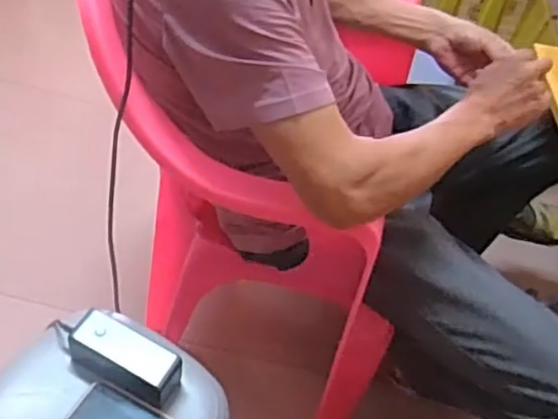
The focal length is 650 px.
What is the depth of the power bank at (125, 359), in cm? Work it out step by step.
Endpoints: (72, 328), (176, 389)
Real size ≈ 14.1 cm
Apparent size = √((176 − 72)² + (389 − 328)²) = 121 px
Distance = focal length × real size ÷ apparent size = 650 × 14.1 ÷ 121 = 75.7 cm
